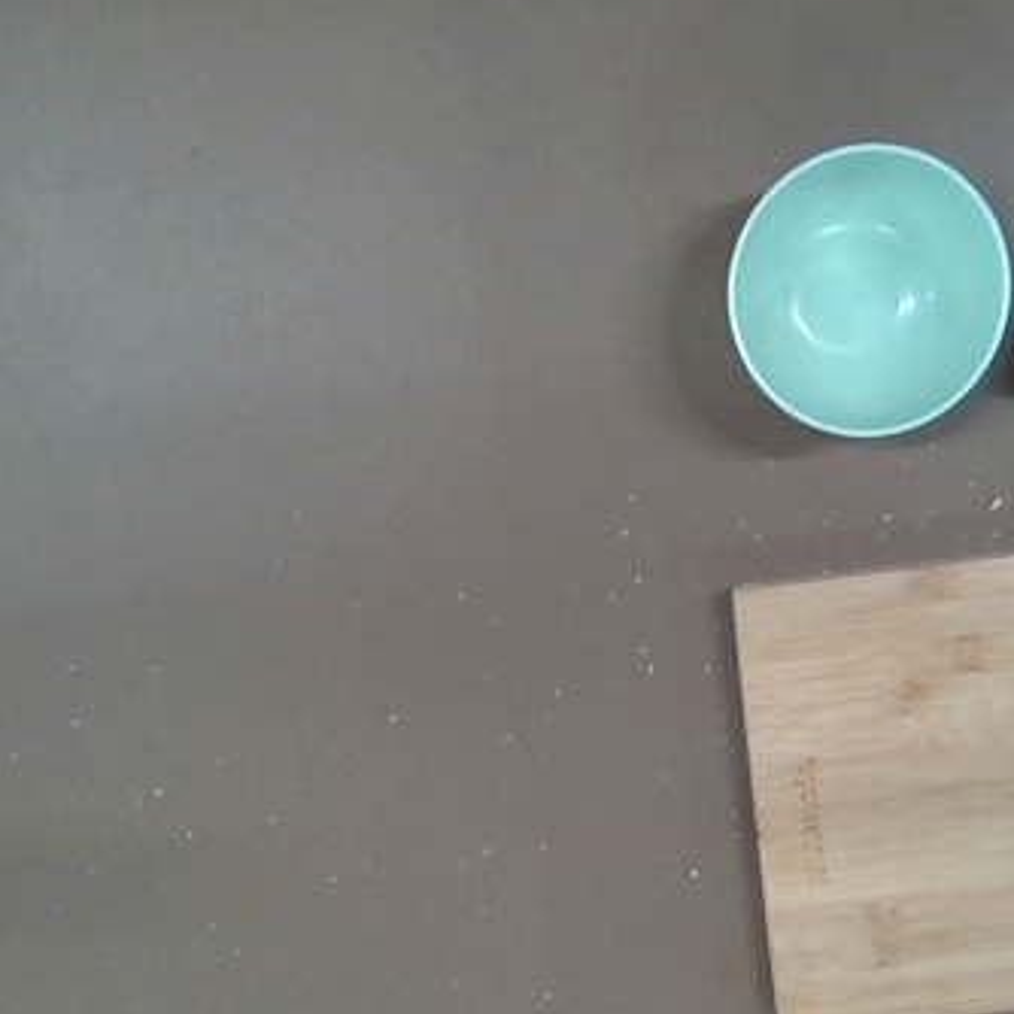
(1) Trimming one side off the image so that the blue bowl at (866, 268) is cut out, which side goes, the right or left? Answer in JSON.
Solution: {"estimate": "right"}
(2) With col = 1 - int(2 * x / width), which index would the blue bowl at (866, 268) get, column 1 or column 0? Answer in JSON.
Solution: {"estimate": "column 0"}
